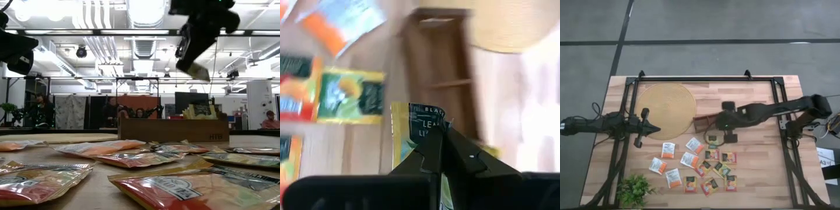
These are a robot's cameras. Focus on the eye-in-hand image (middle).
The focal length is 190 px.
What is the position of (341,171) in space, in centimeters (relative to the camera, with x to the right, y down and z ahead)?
(-9.4, 7.9, 23.1)

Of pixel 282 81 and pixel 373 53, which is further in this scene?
pixel 373 53

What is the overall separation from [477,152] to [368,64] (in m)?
0.208

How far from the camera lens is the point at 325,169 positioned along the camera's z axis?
0.226m

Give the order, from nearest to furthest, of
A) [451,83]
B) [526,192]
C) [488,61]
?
[526,192] → [451,83] → [488,61]

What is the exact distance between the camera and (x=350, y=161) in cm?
23.4

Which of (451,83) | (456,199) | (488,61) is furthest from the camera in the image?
(488,61)

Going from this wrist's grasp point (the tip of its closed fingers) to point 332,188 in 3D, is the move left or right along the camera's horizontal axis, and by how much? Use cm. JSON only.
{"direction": "left", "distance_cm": 3.2}

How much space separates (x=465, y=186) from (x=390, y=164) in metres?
0.197

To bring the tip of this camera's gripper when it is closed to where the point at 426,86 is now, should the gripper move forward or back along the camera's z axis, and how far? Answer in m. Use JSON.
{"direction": "forward", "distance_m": 0.150}

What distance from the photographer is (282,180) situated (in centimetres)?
21.1

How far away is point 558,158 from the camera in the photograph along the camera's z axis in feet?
1.090

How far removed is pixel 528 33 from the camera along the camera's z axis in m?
0.325

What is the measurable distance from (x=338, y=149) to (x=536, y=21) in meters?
0.385

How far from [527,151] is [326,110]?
31.3cm

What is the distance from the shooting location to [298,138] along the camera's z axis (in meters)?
0.219

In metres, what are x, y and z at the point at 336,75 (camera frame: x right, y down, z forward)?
(-0.100, -0.035, 0.232)

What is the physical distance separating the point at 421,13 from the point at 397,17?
0.201 feet

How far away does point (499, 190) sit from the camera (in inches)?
1.61

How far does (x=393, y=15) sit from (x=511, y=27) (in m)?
0.200

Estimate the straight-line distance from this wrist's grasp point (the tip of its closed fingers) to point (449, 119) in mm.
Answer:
162

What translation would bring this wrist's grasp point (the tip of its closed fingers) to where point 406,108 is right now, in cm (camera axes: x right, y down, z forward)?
(-2.3, -1.6, 0.3)

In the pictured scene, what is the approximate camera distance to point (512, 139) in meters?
0.306

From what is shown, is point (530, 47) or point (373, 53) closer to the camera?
point (373, 53)

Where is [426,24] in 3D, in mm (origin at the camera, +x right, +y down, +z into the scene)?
(9, -102, 241)

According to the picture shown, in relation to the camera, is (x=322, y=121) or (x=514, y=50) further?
(x=514, y=50)

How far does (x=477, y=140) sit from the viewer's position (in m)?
0.246
